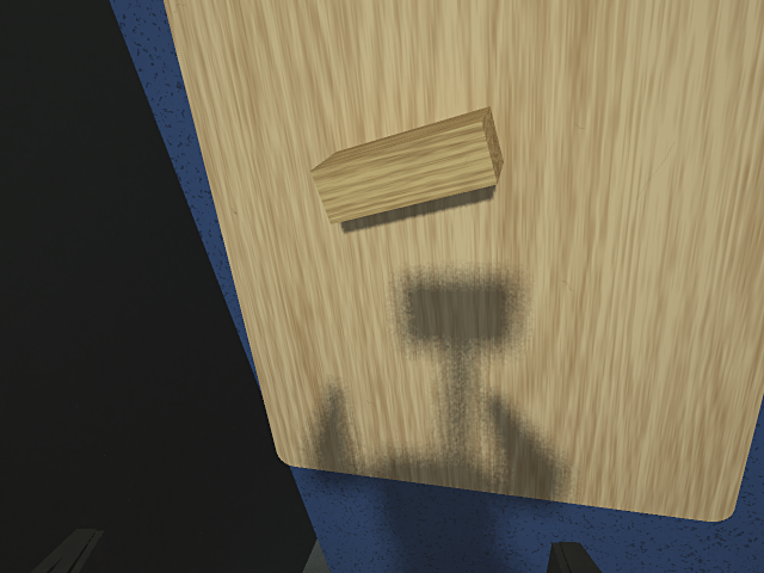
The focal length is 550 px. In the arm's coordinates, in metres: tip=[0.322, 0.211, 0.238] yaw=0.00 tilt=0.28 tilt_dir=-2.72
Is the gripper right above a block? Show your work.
Block: at (411, 167)
Spot straight below the gripper: (474, 191)
Offset right in the image: about -0.030 m
Offset up in the image: about 0.023 m
Image right, in the arm's axes = (cos(yaw), sin(yaw)) = (cos(0.00), sin(0.00)) = (1.000, 0.000)
Image up, in the arm's axes = (-sin(yaw), cos(yaw)) = (0.000, 1.000)
Move = offset right * image right + offset up * image up = -0.030 * (1.000, 0.000) + 0.023 * (0.000, 1.000) = (-0.030, 0.023) m
Target = tip + move = (0.322, 0.211) + (-0.030, 0.023) = (0.292, 0.234) m
Distance to move = sqrt((-0.030)^2 + 0.023^2) = 0.038 m
Lined up (within 0.02 m)? 0.038 >= 0.02, so no
